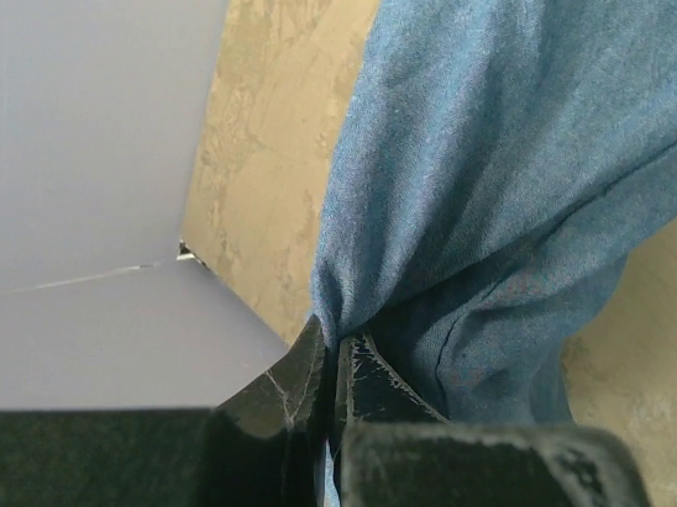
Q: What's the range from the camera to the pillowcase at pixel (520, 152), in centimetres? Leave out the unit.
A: 15.2
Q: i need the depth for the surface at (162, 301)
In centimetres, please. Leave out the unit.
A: 72.1
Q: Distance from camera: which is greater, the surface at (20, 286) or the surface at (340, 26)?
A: surface at (20, 286)
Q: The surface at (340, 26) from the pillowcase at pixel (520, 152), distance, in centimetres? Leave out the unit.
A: 41.6
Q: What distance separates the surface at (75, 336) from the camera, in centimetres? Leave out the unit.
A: 61.8
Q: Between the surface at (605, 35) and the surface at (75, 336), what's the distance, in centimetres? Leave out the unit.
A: 64.9
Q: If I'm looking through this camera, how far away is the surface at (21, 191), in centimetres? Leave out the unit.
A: 58.4
